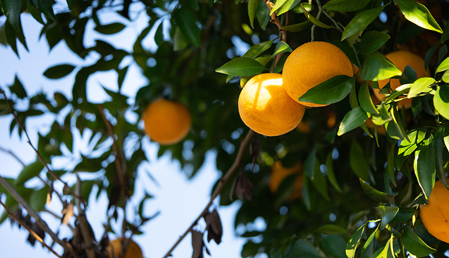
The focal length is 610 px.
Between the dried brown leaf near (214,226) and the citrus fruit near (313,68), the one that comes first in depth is the citrus fruit.
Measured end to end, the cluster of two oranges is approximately 136 millimeters.
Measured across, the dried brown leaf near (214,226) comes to 21 millimeters.
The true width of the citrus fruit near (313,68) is 73 millimeters.
